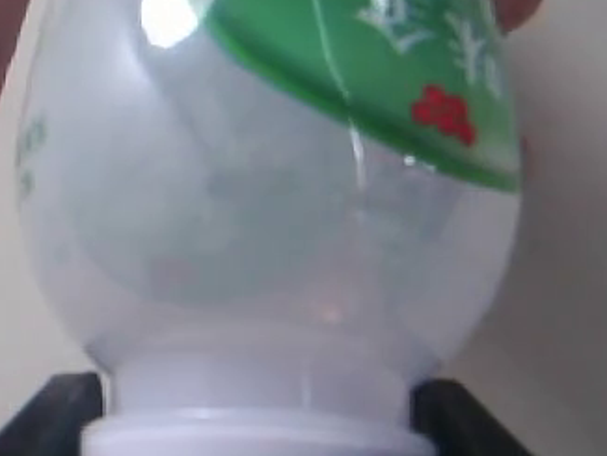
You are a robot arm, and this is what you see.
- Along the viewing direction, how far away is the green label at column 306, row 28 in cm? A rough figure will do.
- Estimated at 9cm.
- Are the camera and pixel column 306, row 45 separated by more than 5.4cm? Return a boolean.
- True
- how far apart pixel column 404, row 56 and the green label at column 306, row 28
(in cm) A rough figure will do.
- About 1cm.
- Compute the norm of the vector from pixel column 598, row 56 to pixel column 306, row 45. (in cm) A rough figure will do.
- I'd say 17cm.
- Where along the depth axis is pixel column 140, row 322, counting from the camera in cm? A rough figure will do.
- Depth: 9cm.
